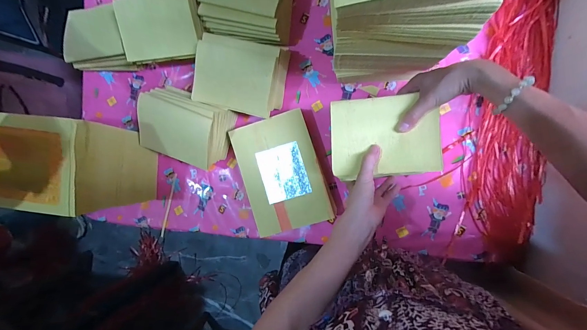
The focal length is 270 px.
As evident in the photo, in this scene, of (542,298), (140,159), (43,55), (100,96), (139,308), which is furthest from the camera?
(139,308)

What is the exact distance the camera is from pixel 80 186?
45.2cm

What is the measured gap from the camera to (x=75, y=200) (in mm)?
447

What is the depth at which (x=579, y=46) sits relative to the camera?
440 mm

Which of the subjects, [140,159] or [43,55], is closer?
[140,159]

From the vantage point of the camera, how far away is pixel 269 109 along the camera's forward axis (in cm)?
53.4

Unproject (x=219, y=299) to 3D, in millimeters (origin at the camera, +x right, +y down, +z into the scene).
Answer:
(-396, 717, 1444)

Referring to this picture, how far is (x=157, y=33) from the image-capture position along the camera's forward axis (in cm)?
54.1

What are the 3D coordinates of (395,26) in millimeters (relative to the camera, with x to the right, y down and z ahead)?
(117, -159, 310)

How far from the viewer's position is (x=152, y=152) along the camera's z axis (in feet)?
1.995

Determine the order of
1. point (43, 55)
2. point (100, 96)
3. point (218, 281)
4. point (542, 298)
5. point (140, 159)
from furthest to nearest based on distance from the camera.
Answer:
point (218, 281) → point (43, 55) → point (100, 96) → point (140, 159) → point (542, 298)

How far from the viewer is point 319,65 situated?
1.885 ft

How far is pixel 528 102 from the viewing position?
0.309 metres

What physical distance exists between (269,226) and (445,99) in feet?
1.251

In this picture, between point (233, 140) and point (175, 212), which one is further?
point (175, 212)

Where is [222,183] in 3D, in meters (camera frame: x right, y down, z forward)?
(-0.161, 0.043, 0.616)

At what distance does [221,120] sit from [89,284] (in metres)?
1.075

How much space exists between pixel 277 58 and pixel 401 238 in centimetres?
43.4

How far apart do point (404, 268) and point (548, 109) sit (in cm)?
24.5

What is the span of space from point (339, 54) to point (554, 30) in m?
0.417

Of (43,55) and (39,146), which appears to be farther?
(43,55)

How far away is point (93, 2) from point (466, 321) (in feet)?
3.007

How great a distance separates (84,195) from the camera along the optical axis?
18.22 inches
